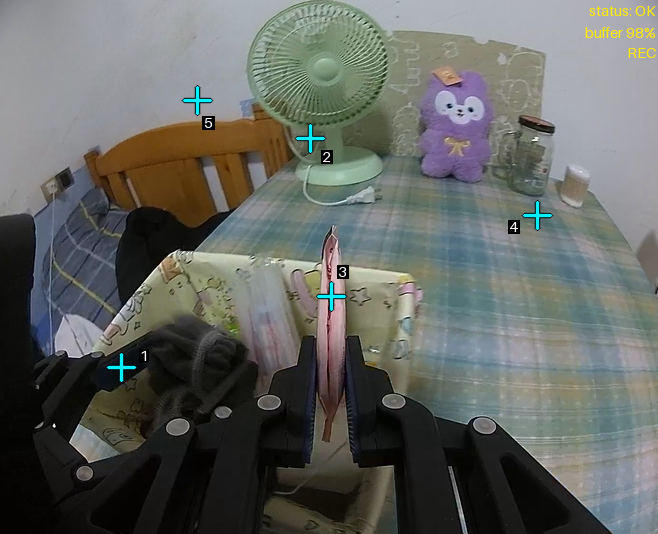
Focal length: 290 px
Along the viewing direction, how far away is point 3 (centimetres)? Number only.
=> 11.7
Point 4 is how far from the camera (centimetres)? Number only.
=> 38.5
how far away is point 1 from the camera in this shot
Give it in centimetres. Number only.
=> 12.4
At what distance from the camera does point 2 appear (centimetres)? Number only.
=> 63.0
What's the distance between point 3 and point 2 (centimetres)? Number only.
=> 60.1
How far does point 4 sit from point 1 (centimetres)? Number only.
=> 54.2
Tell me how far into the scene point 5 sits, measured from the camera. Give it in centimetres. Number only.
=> 62.8
